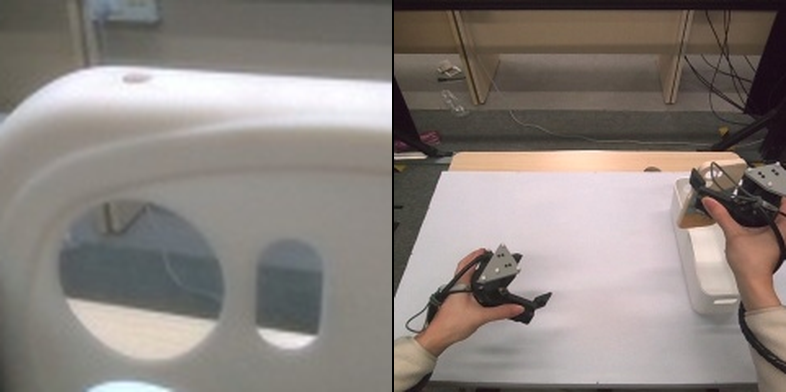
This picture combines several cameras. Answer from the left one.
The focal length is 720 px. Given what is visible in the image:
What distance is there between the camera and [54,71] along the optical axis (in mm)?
1854

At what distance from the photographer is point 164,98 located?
0.236 feet

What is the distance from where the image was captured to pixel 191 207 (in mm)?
73

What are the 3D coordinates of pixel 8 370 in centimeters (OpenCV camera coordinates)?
(-2.2, 2.0, 8.6)

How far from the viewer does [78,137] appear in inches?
2.89

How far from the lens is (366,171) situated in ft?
0.22

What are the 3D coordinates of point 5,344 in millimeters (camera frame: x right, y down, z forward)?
(-22, 17, 85)

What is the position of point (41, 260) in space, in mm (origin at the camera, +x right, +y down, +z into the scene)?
(-16, 7, 79)

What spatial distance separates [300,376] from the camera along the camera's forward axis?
7.7cm

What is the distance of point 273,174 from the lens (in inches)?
2.73

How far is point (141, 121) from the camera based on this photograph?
72 mm

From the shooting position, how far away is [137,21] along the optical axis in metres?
1.71
